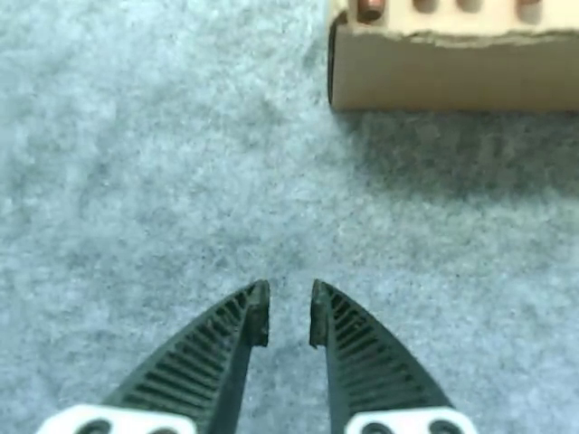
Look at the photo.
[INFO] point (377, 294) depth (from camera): 13.6 cm
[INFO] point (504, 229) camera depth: 13.8 cm
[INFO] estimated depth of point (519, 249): 13.7 cm
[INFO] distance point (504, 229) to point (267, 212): 8.0 cm
